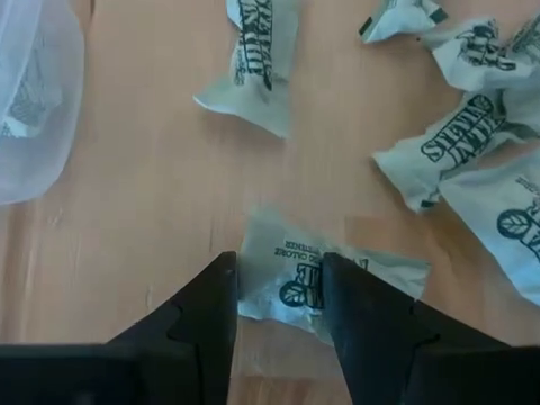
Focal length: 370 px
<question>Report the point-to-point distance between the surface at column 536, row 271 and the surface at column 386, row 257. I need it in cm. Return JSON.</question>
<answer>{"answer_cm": 3.9}</answer>
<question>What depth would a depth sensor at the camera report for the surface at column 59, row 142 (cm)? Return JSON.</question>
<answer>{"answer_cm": 10.6}</answer>
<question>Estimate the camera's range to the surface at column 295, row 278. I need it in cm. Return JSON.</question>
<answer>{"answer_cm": 10.5}</answer>
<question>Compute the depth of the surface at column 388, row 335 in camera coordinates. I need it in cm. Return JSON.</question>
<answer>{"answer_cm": 6.9}</answer>
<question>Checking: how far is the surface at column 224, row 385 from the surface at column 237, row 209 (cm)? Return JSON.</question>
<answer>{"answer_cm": 5.0}</answer>
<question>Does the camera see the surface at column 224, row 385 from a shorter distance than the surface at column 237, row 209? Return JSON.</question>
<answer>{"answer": true}</answer>
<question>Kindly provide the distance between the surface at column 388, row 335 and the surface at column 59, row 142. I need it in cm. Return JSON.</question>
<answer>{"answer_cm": 10.3}</answer>
